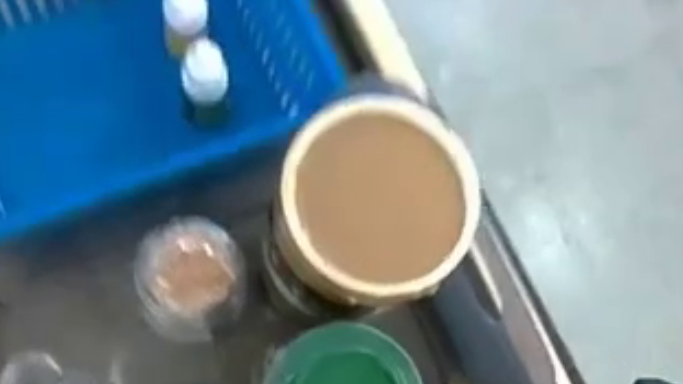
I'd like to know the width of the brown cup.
0.059 m

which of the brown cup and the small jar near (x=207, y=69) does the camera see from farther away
the small jar

